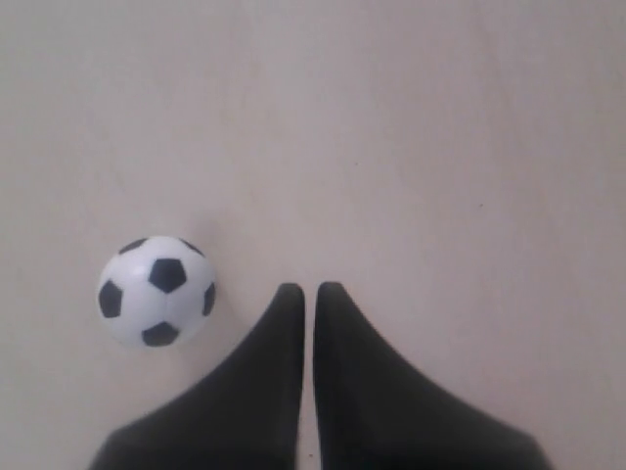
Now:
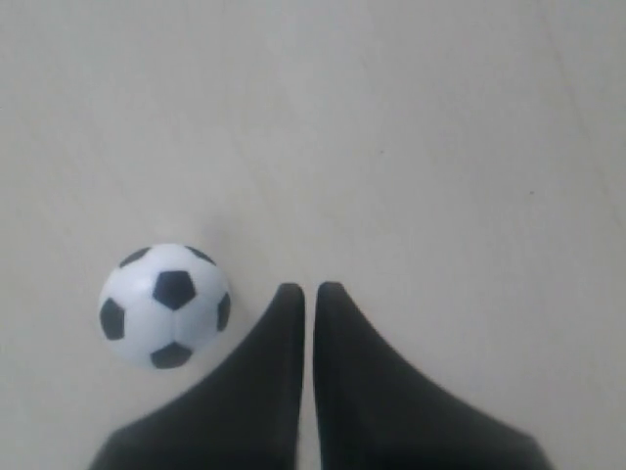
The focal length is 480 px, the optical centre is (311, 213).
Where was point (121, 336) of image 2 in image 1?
[118, 314]
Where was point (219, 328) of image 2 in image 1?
[204, 313]
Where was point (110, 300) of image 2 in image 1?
[109, 282]
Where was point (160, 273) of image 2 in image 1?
[156, 260]
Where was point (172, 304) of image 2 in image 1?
[165, 287]
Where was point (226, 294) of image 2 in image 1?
[212, 283]
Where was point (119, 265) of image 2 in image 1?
[119, 252]
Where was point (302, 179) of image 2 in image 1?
[286, 184]
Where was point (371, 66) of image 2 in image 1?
[349, 87]
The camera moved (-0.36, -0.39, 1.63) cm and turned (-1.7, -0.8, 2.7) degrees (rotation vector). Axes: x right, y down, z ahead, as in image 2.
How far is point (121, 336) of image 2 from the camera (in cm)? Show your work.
Match in image 1: (118, 314)
Lens distortion: small
Corrected for the turn = (118, 314) rotated by (1.7, 0.8, -2.7) degrees = (131, 307)
Disparity in y = 307 - 336 = -29 px
Pixels from centre = 307 - 213 = 94 px
Depth = (focal length · move down - pixels from centre · move ahead) / disparity = (480 · (-0.39) - 94 · 1.63) / (-29) = (-187.2 - 153.22) / (-29) = -340.42 / (-29) = 11.7 cm
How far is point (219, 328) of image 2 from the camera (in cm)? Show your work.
Match in image 1: (204, 313)
Lens distortion: small
Corrected for the turn = (204, 313) rotated by (1.7, 0.8, -2.7) degrees = (216, 303)
Disparity in y = 303 - 328 = -25 px
Pixels from centre = 303 - 213 = 90 px
Depth = (focal length · move down - pixels from centre · move ahead) / disparity = (480 · (-0.39) - 90 · 1.63) / (-25) = (-187.2 - 146.7) / (-25) = -333.9 / (-25) = 13.4 cm
